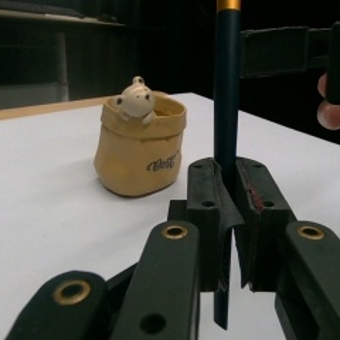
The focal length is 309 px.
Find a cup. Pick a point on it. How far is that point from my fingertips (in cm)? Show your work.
Where the fingertips would meet: at (220, 190), depth ≈ 11.4 cm
Cup: at (139, 145), depth ≈ 26.0 cm
Ahead = object depth - fingertip depth = 26.0 - 11.4 = 14.6 cm
Right of the fingertips ≈ -5.6 cm
Down from the fingertips ≈ -2.9 cm
Distance = sqrt(ahead^2 + right^2 + down^2) = sqrt(14.6^2 + (-5.6)^2 + (-2.9)^2) = 15.9 cm
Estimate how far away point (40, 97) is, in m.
1.660
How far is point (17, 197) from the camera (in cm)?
26.1
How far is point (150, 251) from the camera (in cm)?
6.4
